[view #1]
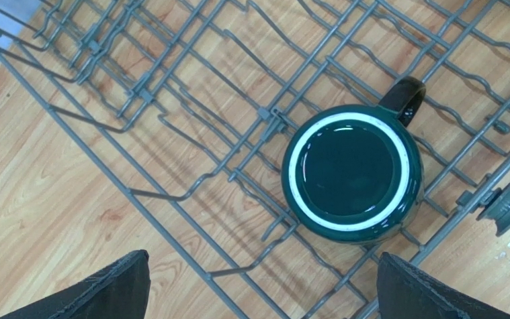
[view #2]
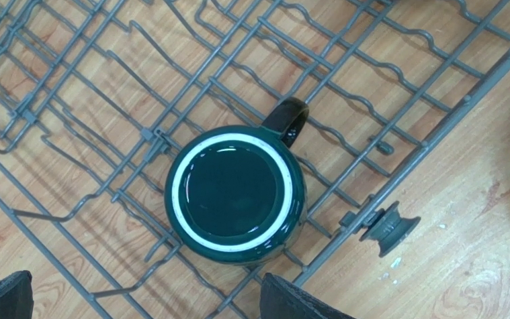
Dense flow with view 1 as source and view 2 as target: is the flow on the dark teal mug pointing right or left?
left
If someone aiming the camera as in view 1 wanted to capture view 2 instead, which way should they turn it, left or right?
right
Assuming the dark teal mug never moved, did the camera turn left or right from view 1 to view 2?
right
